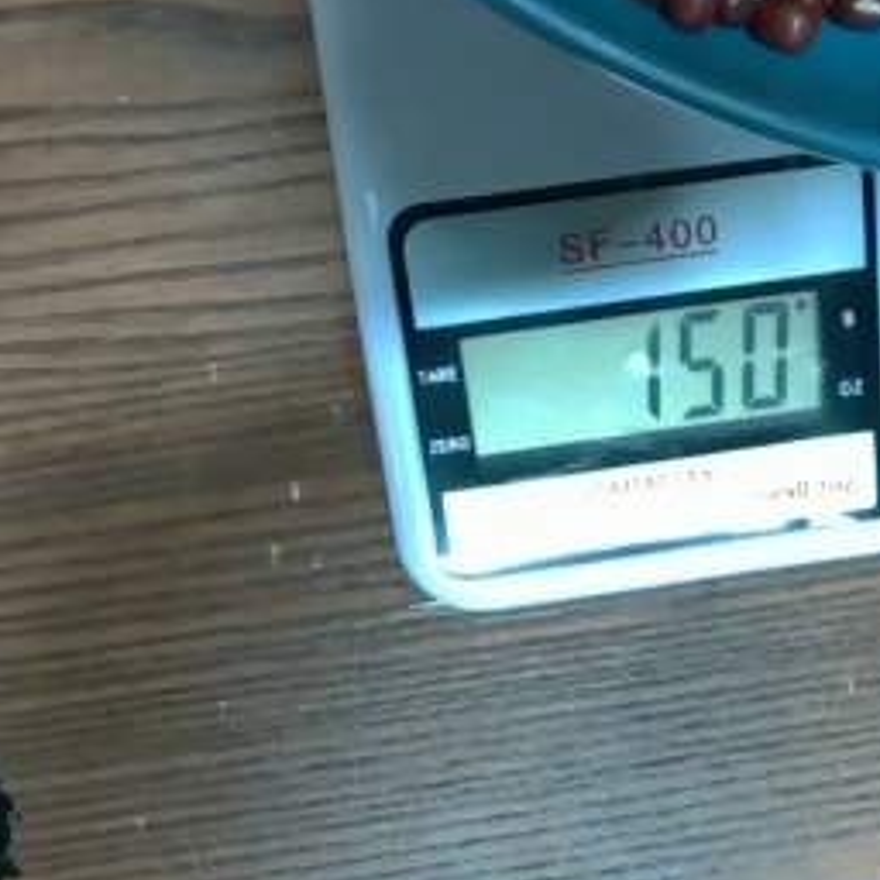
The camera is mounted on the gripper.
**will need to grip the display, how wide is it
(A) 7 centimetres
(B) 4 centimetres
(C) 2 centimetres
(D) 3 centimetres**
C

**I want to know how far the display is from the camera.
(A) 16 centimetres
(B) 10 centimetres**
A

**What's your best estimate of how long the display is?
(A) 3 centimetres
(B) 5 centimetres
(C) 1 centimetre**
B

